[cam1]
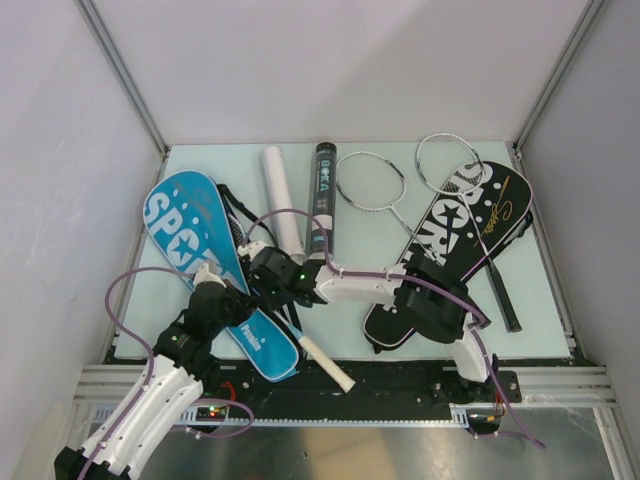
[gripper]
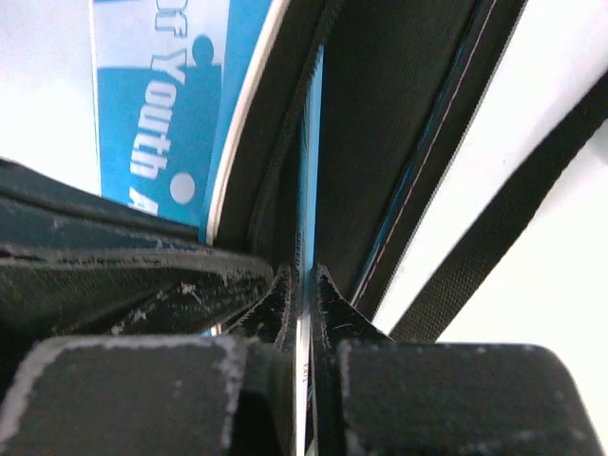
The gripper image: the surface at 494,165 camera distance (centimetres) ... 16
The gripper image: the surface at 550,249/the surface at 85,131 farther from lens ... surface at 85,131
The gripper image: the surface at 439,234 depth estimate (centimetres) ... 17
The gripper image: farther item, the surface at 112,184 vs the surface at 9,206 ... surface at 112,184
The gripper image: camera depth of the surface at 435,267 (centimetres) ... 17
